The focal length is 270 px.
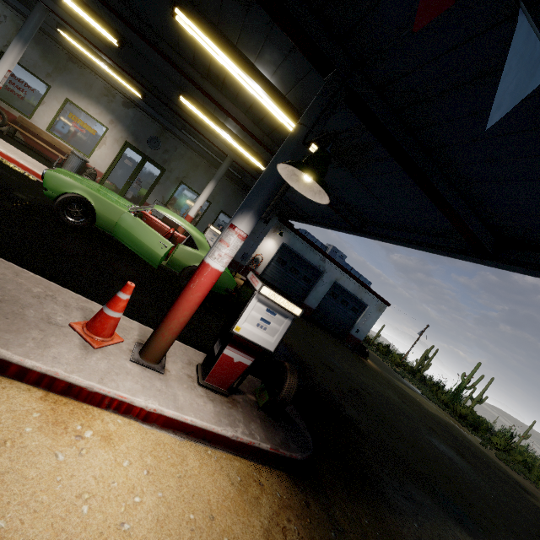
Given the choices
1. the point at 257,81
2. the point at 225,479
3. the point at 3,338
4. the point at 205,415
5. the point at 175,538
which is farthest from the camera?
the point at 257,81

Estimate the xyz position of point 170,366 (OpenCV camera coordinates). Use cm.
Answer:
(-125, 121, 337)

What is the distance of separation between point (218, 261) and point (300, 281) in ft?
47.7

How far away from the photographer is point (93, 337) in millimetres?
2896

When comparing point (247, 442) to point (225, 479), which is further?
point (247, 442)

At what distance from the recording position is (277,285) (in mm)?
16938

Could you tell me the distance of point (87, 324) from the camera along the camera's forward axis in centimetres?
296

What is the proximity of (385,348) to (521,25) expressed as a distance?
4698 cm

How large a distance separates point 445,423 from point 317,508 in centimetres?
1962

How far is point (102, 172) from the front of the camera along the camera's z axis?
1191 centimetres

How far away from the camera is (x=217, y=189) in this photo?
1346 cm

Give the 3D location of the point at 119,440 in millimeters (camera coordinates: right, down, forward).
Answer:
(-1289, 1455, 2311)

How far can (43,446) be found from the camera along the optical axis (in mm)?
1903

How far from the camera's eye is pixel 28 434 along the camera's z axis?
1912 mm

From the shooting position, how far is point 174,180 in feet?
42.0

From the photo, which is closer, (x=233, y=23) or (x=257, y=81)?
(x=233, y=23)

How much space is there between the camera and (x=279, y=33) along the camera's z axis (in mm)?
3254

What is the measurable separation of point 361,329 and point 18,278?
769 inches

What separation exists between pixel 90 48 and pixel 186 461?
1265cm

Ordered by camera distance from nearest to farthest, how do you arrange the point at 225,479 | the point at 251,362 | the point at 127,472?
the point at 127,472 < the point at 225,479 < the point at 251,362

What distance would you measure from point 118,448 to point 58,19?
1262cm

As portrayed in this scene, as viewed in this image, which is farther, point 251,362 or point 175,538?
point 251,362

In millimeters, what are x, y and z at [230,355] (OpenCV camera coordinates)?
(-495, 1080, 3404)
